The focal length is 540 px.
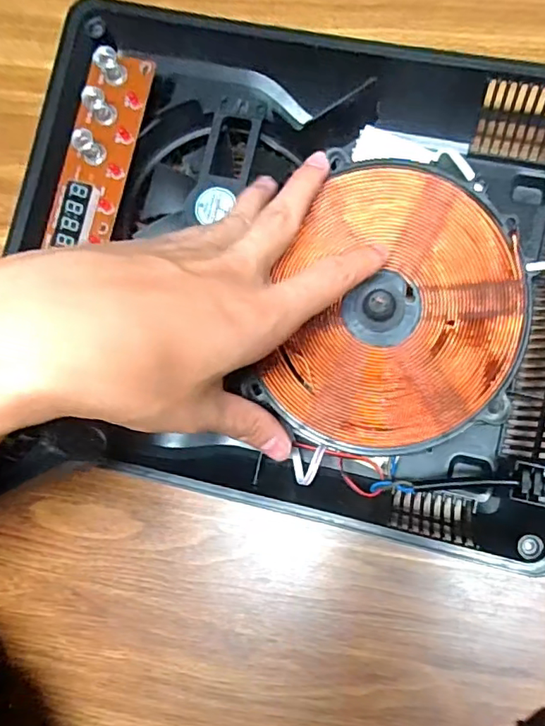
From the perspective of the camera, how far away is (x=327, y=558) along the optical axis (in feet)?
1.057

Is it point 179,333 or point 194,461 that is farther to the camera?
point 194,461

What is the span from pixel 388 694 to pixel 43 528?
0.808 feet

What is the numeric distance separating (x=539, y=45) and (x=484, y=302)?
0.204 meters

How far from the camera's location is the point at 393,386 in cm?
29.7

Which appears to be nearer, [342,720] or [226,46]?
[342,720]

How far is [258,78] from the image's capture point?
37.8cm

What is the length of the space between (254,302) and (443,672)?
9.74 inches

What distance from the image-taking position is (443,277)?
0.297 m

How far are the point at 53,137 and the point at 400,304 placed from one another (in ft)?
0.743

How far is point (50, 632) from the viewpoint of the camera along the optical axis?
1.131 feet

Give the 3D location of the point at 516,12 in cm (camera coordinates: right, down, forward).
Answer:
(16.4, -23.0, 38.3)

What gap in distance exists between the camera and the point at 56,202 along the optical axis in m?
0.352

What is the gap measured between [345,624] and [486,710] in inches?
3.84

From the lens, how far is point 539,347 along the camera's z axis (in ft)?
1.021

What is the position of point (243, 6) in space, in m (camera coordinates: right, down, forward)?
(-0.017, -0.244, 0.422)

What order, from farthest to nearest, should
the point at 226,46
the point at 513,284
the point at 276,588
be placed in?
1. the point at 226,46
2. the point at 276,588
3. the point at 513,284

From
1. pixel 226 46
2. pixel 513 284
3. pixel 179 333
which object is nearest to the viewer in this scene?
pixel 179 333

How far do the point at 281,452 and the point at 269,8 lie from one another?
0.324m

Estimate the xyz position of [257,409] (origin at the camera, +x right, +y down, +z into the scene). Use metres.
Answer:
(-0.007, 0.024, 0.272)

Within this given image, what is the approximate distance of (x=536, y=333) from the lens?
1.030ft

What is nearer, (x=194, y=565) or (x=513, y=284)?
(x=513, y=284)

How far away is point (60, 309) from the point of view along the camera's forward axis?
0.626 ft
